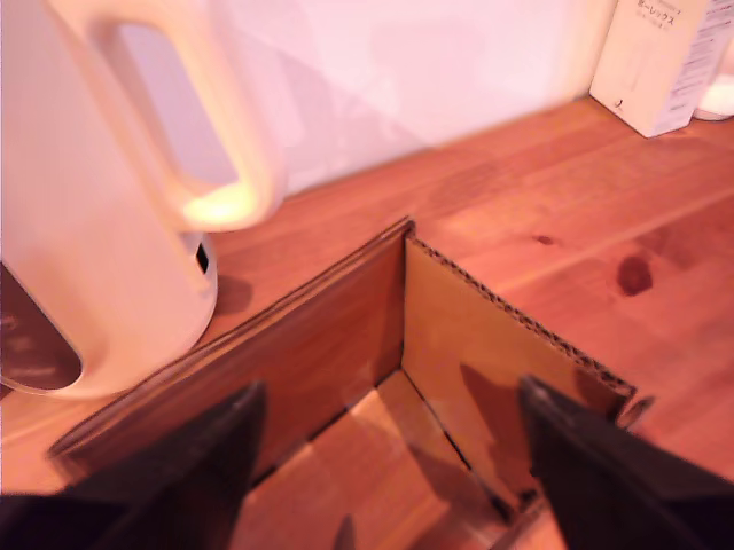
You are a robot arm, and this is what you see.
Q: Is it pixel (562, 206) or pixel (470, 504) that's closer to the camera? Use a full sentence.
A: Weighing pixel (562, 206) against pixel (470, 504) for camera distance, the nearer is pixel (470, 504).
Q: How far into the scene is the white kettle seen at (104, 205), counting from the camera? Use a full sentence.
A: The distance between the lens and the white kettle seen at (104, 205) is 26.8 cm.
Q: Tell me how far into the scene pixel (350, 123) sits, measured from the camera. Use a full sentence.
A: From where the picture was taken, pixel (350, 123) is about 46.8 cm away.
